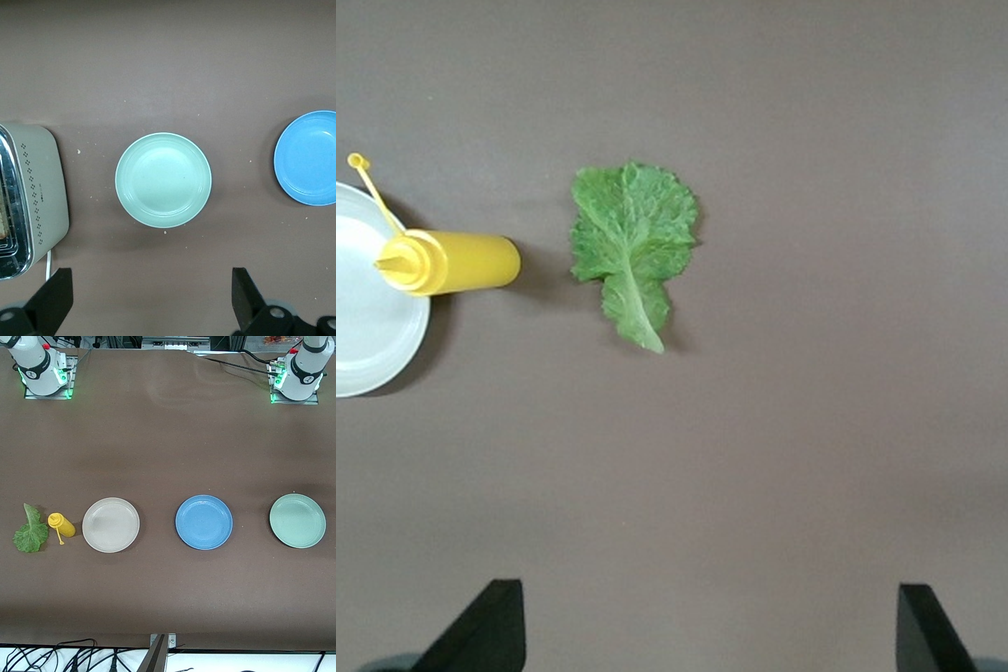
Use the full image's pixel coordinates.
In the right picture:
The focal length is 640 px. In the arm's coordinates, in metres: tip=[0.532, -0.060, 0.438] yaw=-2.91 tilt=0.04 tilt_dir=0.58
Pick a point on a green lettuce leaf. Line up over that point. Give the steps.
Green lettuce leaf: pixel (631, 241)
Going straight down, the gripper lands at: (760, 369)
Gap right in the image ≈ -0.113 m
Gap up in the image ≈ 0.118 m
Image right, in the arm's axes = (cos(yaw), sin(yaw)) = (cos(-2.91), sin(-2.91)) = (-0.973, -0.230)
Image up, in the arm's axes = (-sin(yaw), cos(yaw)) = (0.230, -0.973)
Move = gap right × image right + gap up × image up = -0.113 × (-0.973, -0.230) + 0.118 × (0.230, -0.973) = (0.137, -0.089) m
New position = tip + move = (0.532, -0.060) + (0.137, -0.089) = (0.669, -0.149) m
Distance to move = √(0.137² + (-0.089)²) = 0.163 m
Lined up before moving (within 0.02 m)? 0.163 ≥ 0.02, so no
